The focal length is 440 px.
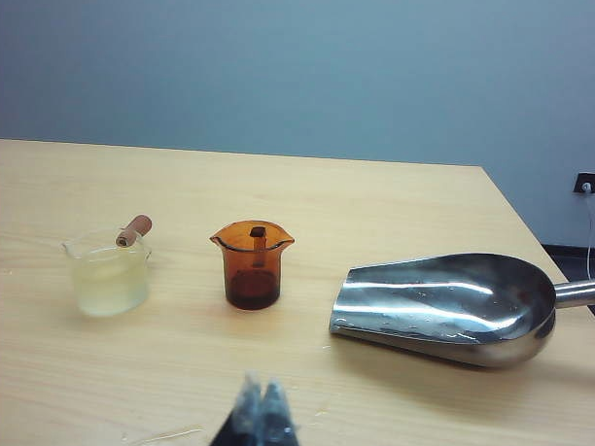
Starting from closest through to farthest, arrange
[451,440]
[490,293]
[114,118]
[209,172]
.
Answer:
[451,440]
[490,293]
[209,172]
[114,118]

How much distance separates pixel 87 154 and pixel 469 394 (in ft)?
2.318

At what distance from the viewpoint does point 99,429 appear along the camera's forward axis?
278 mm

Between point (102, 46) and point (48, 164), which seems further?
point (102, 46)

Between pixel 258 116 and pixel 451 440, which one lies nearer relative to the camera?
pixel 451 440

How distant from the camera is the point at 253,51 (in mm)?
1743

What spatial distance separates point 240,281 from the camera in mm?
378

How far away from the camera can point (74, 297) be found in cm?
40.0

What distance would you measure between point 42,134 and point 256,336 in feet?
6.569

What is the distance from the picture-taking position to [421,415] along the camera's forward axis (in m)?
0.292

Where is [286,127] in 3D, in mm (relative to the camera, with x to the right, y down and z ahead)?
(-47, -403, 1867)

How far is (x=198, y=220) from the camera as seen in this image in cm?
54.8

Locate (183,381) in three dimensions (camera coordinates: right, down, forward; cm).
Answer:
(-8.0, 11.2, 31.5)

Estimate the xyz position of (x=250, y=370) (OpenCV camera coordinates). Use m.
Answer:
(-0.034, 0.108, 0.325)

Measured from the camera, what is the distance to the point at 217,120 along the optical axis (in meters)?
1.875

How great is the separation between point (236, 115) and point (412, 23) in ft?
2.544

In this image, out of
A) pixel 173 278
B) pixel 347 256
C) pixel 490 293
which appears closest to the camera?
pixel 490 293

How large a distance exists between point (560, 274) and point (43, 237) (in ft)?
1.820

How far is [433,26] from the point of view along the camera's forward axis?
1657 mm

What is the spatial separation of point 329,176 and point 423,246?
0.242 meters

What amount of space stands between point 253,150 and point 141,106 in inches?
19.57

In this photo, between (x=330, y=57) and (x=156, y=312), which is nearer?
(x=156, y=312)

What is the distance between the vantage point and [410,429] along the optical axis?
28.2 centimetres
